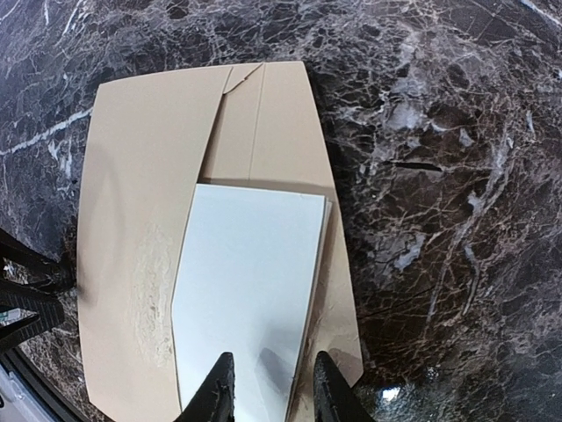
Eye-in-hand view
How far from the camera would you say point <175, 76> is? Around 5.2 inches.
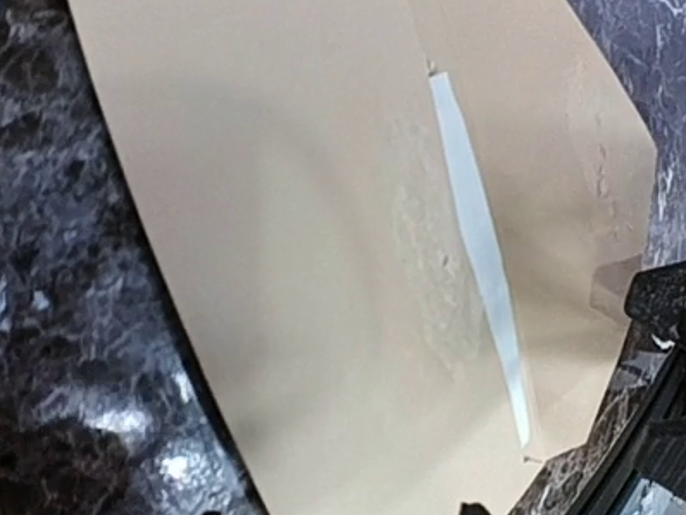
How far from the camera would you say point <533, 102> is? Around 7.3 inches.
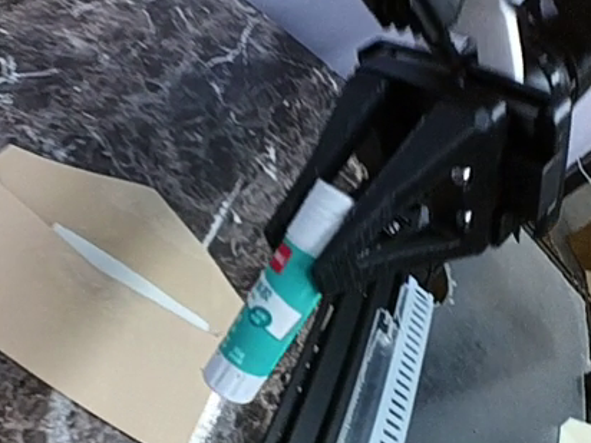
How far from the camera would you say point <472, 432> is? Around 17.9 inches.
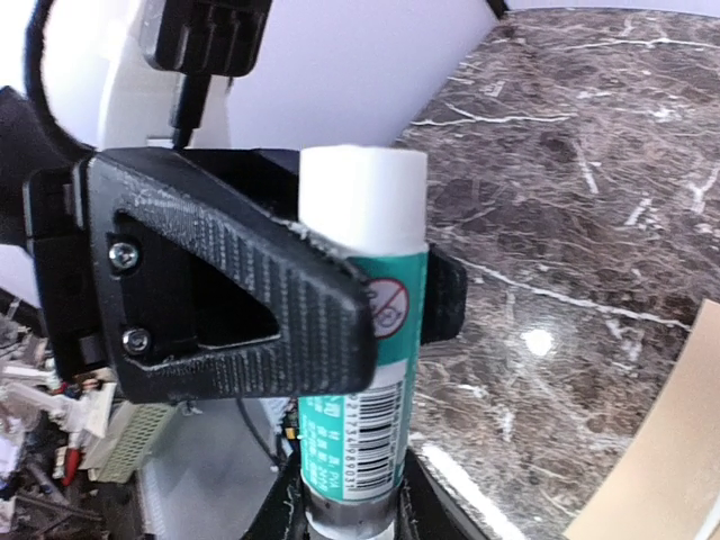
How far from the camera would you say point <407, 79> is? Around 24.5 inches.
